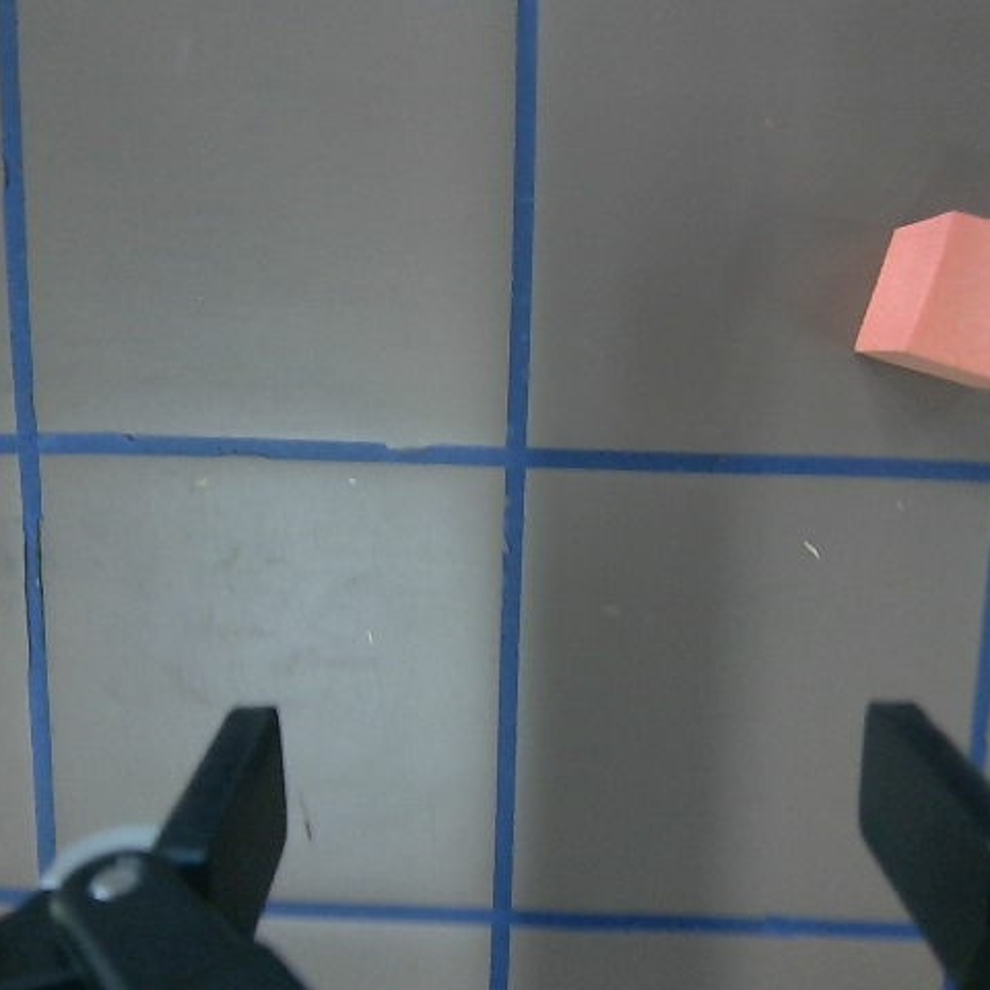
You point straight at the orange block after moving 7.1 in right and 2.6 in up.
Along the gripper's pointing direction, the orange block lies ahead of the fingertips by 10.5 in.
